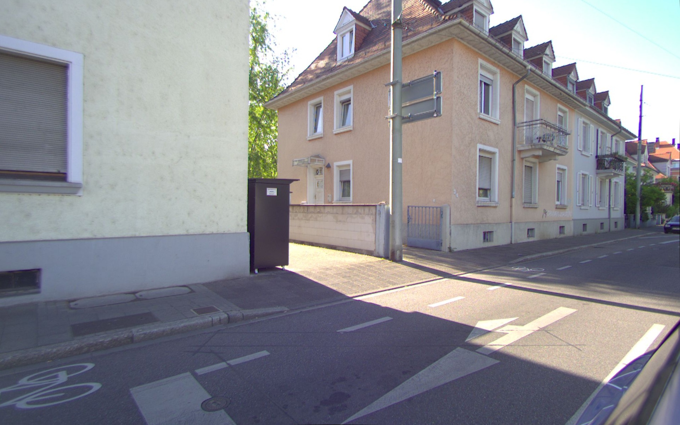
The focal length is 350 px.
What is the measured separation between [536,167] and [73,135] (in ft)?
59.1

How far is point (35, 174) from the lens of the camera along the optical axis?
5.21m

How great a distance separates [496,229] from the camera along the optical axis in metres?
14.1

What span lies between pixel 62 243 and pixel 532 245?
1465cm

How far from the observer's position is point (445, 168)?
1236 cm

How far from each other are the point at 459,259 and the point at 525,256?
2481 millimetres

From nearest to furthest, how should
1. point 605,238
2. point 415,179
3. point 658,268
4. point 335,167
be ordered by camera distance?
point 658,268
point 415,179
point 335,167
point 605,238

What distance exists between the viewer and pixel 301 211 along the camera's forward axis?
13.1 meters

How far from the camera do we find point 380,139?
1470cm

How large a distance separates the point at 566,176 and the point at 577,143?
2397 mm

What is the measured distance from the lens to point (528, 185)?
656 inches

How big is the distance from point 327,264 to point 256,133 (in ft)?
77.5

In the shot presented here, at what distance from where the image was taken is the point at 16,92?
5047 millimetres

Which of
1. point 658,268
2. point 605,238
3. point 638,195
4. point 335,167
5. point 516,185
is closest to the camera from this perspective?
point 658,268

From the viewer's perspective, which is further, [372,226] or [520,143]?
[520,143]

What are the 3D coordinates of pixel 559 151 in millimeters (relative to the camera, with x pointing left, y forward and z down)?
(-10465, 16403, -2547)

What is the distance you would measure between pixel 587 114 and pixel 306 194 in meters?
18.0

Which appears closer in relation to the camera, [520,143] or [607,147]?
[520,143]

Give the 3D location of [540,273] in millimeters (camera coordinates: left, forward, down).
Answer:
(-4994, 8565, 1523)

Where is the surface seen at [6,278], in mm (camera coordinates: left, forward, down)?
(6404, 6835, 1313)

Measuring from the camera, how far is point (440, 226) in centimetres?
1240

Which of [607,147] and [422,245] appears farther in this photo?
[607,147]

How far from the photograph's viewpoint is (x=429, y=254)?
1094 centimetres
